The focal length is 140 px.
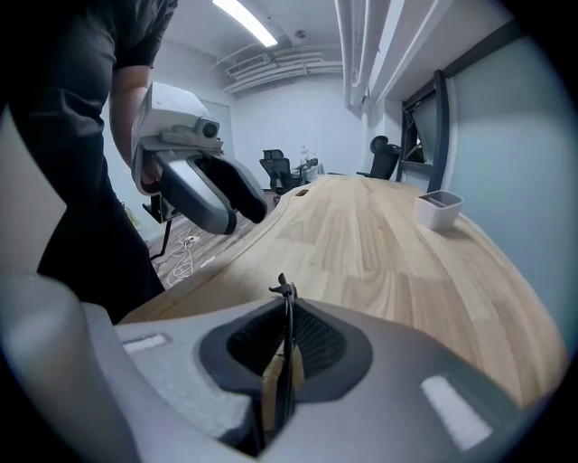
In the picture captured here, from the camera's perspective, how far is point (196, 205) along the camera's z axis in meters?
0.082

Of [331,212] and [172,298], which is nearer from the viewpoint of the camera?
[172,298]

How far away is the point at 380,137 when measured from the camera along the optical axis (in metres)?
0.927

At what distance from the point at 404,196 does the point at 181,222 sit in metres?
3.099

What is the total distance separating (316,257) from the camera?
0.672 ft

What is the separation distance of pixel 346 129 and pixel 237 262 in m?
3.194

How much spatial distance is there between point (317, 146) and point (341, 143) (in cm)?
51.4

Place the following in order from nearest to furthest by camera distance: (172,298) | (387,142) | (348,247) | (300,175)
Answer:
(172,298)
(348,247)
(387,142)
(300,175)

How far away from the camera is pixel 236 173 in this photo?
0.137 meters

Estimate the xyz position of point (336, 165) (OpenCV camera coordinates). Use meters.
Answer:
(1.000, -1.373, 2.666)

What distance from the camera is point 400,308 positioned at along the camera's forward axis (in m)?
0.115

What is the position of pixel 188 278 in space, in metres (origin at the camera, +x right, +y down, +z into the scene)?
(-0.150, 0.073, 0.169)

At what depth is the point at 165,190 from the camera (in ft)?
0.280

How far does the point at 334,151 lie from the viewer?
2.560 meters

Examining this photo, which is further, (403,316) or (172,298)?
(172,298)

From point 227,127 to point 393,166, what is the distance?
3.649 m

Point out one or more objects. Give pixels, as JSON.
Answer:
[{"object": "glasses", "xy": [284, 295]}]

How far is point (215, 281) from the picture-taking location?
167 millimetres
